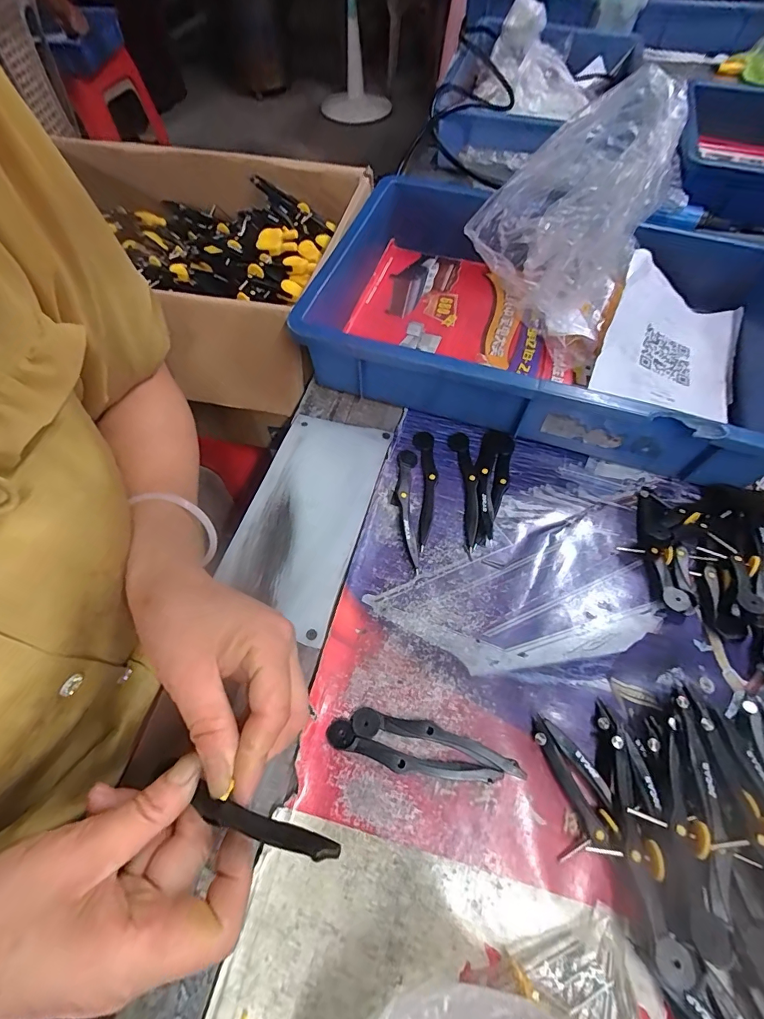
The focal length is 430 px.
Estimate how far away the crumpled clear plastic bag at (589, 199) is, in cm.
42.4
